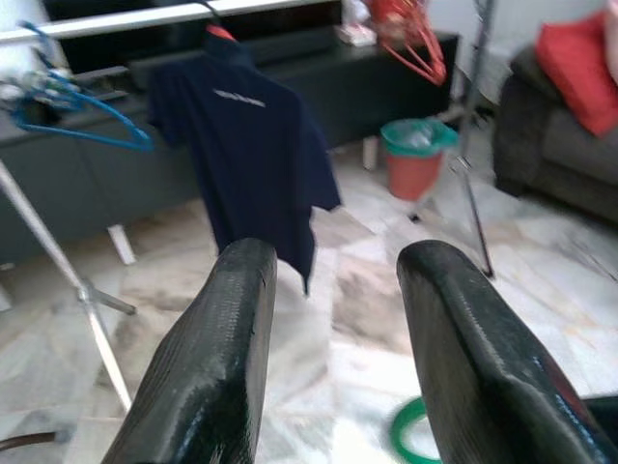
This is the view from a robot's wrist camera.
From where this photo was taken, how far away is point <290, 407>?
Answer: about 918 millimetres
How far is point <478, 243> from me, looking through this camera?
Answer: about 1232 millimetres
How far off is point <599, 344> from whoever took this picture?
Answer: about 1011 millimetres
If you stretched a string from point <599, 344> straight to point <267, 275>, how long would it be?
Answer: about 1230 millimetres
